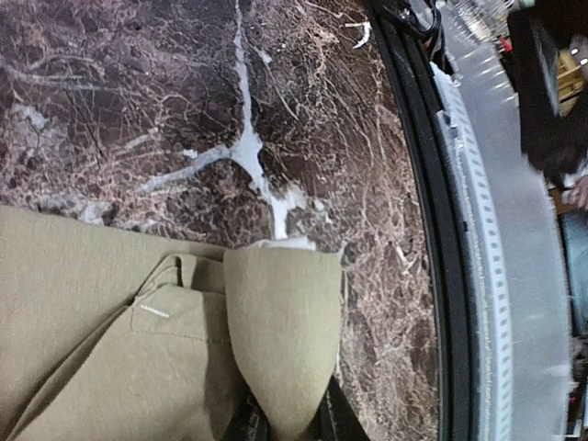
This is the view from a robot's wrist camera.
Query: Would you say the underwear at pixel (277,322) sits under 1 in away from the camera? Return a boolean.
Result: false
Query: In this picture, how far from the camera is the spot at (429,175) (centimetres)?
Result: The z-distance from the camera to the spot at (429,175) is 19.5 cm.
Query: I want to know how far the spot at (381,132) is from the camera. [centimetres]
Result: From the lens, the spot at (381,132) is about 17.7 cm away.
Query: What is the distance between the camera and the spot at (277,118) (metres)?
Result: The depth of the spot at (277,118) is 0.134 m.
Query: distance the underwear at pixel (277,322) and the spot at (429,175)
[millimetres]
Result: The vector from the underwear at pixel (277,322) to the spot at (429,175) has a length of 166 mm.
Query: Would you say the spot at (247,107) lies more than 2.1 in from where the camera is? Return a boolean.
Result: true
